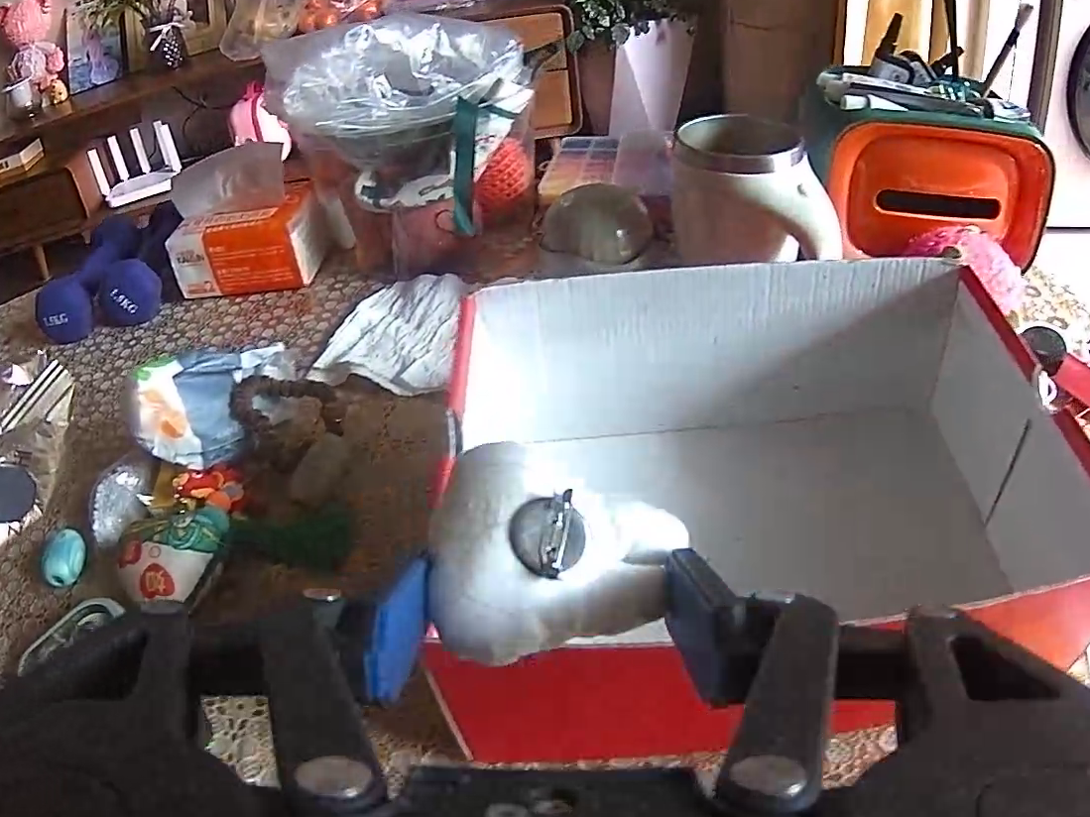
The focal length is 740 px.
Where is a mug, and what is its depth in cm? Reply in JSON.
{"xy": [744, 192], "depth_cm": 43.5}
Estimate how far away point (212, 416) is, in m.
0.41
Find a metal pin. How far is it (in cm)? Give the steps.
Location: (550, 559)
Edge pixels: (510, 547), (585, 527)
Size in pixels = sqrt((585 - 510)^2 + (547 - 527)^2) = 78 px
Actual size ≈ 1.4 cm
Distance from the camera = focal length * actual size / size in pixels = 740 * 1.4 / 78 = 13.3 cm
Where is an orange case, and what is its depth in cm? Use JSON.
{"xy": [937, 192], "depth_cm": 47.2}
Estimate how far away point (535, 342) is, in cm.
39.8
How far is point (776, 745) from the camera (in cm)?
6.1
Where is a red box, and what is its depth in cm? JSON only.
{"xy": [603, 704], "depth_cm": 24.4}
